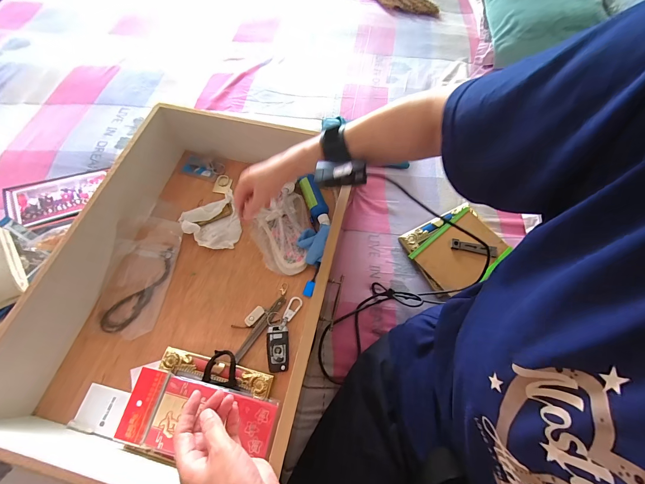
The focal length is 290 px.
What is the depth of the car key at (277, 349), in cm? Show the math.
Opposite edges: (277, 325), (277, 373)
Actual size ~ 7.8 cm
Size in pixels = 373 - 325 = 48 px
Distance = focal length * actual size / size in pixels = 290 * 7.8 / 48 = 47.1 cm
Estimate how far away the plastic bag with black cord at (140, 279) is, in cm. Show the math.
Opposite edges: (161, 218), (121, 337)
Actual size ~ 22.9 cm
Size in pixels = sqrt((161 - 121)**2 + (337 - 218)**2) = 126 px
Distance = focal length * actual size / size in pixels = 290 * 22.9 / 126 = 52.7 cm
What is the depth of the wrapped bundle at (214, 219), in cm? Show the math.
Opposite edges: (178, 221), (232, 194)
Actual size ~ 11.7 cm
Size in pixels = sqrt((232 - 178)**2 + (221 - 194)**2) = 60 px
Distance = focal length * actual size / size in pixels = 290 * 11.7 / 60 = 56.5 cm
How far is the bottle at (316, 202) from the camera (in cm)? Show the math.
Opposite edges: (306, 176), (324, 224)
Actual size ~ 10.2 cm
Size in pixels = sqrt((324 - 306)**2 + (224 - 176)**2) = 51 px
Distance = focal length * actual size / size in pixels = 290 * 10.2 / 51 = 58.0 cm
